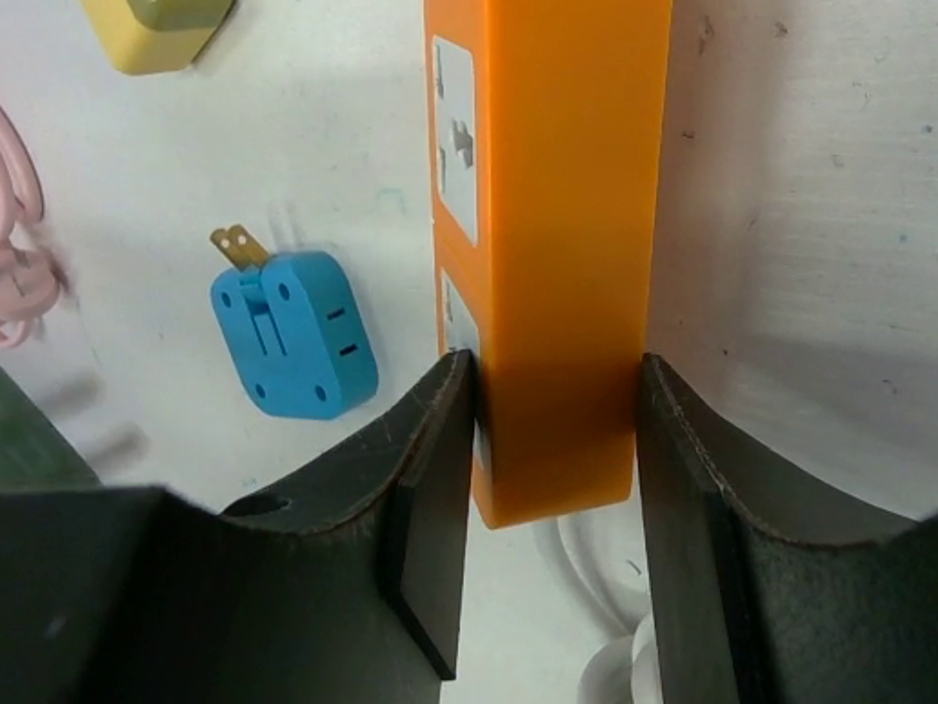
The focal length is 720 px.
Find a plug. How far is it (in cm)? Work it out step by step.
Location: (15, 284)
Opposite edges: (0, 249), (30, 320)
Size in the image = √((30 − 0)² + (320 − 249)²) = 77 px
Physical size ≈ 3.9 cm
Distance = focal length × physical size ÷ size in the image = 720 × 3.9 ÷ 77 = 36.5 cm
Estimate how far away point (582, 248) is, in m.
0.124
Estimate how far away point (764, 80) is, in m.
0.135
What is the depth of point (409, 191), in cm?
20.3
